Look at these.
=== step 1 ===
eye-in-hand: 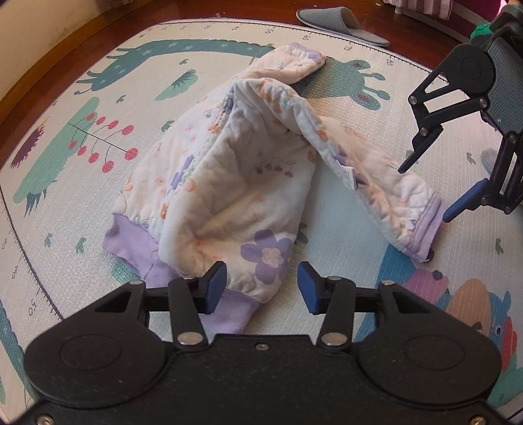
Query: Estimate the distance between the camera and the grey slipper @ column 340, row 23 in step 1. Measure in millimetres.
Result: Depth: 462 mm.
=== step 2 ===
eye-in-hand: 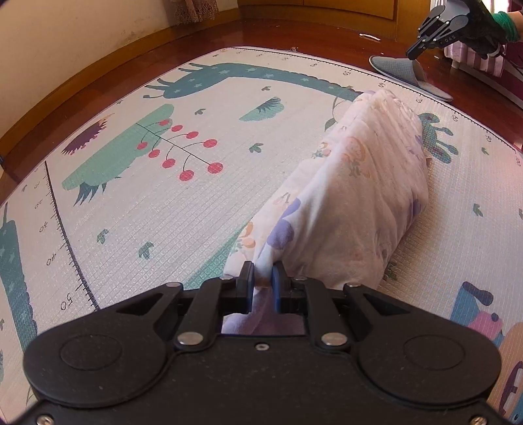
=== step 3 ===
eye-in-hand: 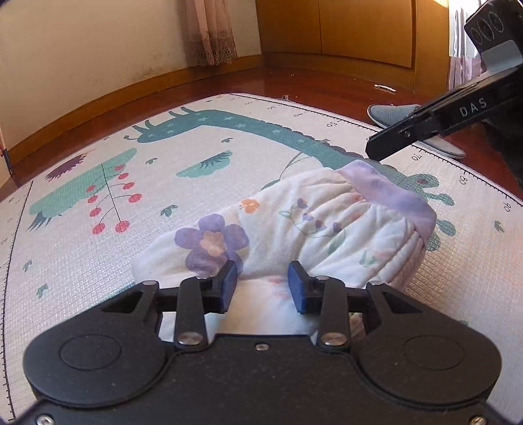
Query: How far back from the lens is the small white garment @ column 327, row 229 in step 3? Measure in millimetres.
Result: It's 164 mm away.
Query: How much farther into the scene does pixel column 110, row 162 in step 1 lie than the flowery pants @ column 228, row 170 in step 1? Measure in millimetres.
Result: Estimated 104 mm.
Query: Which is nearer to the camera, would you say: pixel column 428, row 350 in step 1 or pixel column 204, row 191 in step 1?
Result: Pixel column 428, row 350 in step 1 is closer to the camera.
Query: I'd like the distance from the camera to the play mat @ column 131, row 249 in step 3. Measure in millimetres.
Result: Approximately 267 mm.
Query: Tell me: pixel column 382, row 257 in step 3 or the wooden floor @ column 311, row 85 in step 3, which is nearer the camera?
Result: I'd say pixel column 382, row 257 in step 3.
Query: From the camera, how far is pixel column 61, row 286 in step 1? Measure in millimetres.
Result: Around 243 mm.
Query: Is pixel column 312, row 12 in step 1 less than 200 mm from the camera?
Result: Nope.
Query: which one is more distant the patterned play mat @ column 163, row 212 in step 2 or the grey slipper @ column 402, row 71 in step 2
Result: The grey slipper, by depth.
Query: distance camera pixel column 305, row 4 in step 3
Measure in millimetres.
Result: Somewhere near 1000 mm.
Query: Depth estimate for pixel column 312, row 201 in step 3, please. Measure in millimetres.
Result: Looks like 176 mm.
